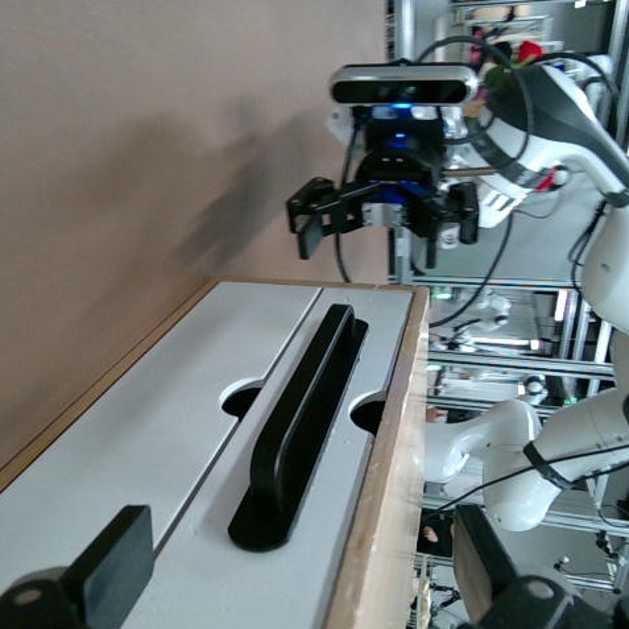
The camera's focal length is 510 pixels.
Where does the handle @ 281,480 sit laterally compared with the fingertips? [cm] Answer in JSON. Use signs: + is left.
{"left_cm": 1.6}

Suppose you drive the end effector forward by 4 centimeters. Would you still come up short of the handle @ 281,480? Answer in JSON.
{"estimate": true}

